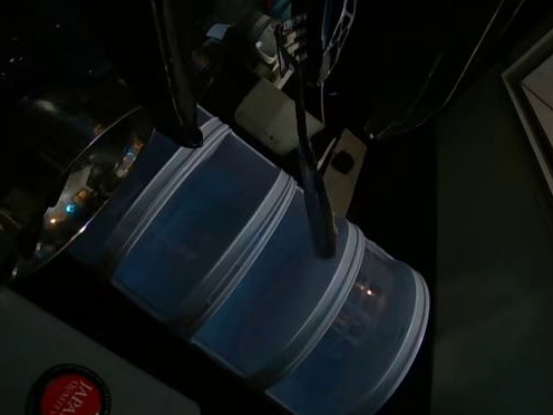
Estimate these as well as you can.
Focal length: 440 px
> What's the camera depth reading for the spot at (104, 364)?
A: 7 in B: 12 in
B
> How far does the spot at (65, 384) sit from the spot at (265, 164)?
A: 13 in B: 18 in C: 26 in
A
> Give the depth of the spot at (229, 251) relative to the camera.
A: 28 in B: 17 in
B
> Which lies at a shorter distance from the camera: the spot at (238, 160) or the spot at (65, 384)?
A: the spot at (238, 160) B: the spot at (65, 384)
B
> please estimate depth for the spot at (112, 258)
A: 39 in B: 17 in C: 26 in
B
